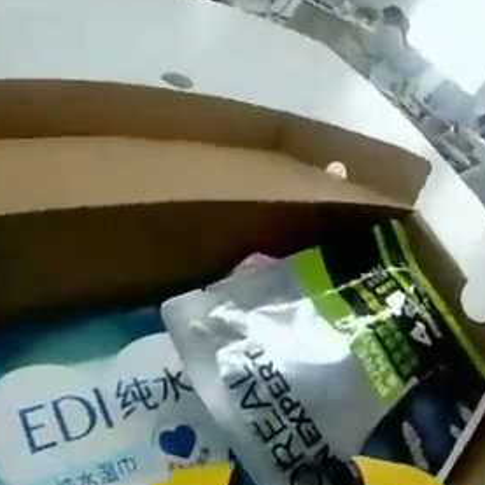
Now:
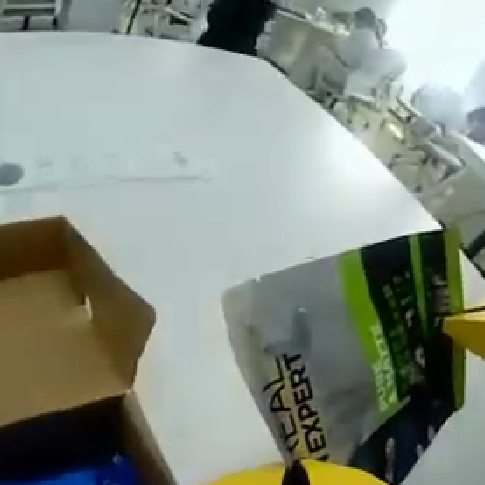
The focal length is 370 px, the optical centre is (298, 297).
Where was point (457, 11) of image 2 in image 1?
[477, 17]
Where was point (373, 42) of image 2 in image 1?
[398, 40]
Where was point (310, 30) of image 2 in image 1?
[337, 22]
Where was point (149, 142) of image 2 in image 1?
[278, 88]
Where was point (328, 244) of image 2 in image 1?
hidden
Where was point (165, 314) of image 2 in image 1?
hidden
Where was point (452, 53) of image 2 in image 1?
[468, 57]
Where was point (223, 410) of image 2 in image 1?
hidden
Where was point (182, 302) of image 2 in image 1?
hidden
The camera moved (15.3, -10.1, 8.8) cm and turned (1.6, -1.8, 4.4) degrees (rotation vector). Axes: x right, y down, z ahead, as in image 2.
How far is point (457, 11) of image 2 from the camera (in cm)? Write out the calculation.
Match in image 1: (477, 17)
Lens distortion: too large to triangulate
Estimated depth ≈ 350.0 cm
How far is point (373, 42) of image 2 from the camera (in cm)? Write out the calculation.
Match in image 1: (398, 40)
Lens distortion: too large to triangulate
Estimated depth ≈ 236.7 cm
